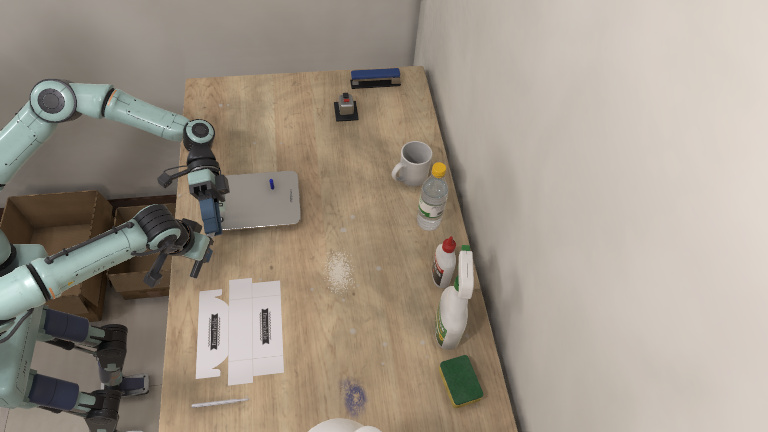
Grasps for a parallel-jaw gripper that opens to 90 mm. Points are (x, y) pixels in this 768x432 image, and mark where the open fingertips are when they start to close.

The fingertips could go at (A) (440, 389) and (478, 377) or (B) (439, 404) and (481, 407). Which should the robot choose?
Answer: A

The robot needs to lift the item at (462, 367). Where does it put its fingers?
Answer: [[443, 398], [483, 388]]

